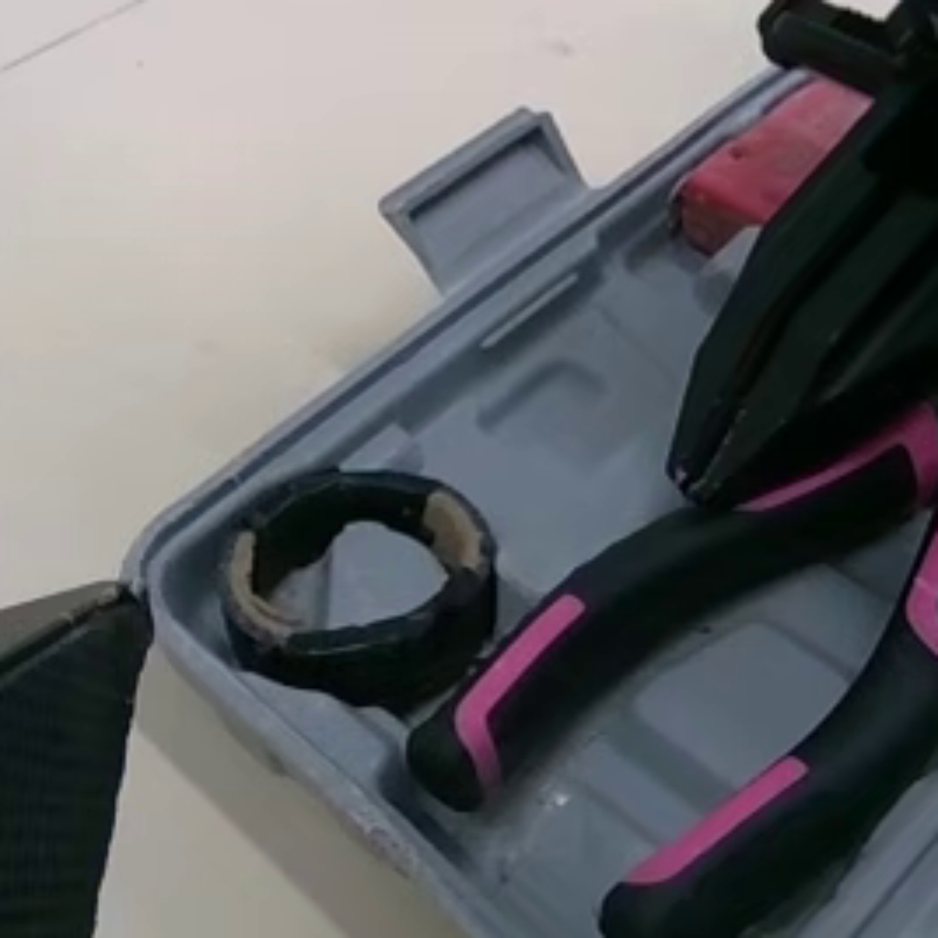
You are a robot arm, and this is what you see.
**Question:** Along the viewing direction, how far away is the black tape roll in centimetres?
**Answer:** 20.3 centimeters

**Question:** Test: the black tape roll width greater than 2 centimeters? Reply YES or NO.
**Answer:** YES

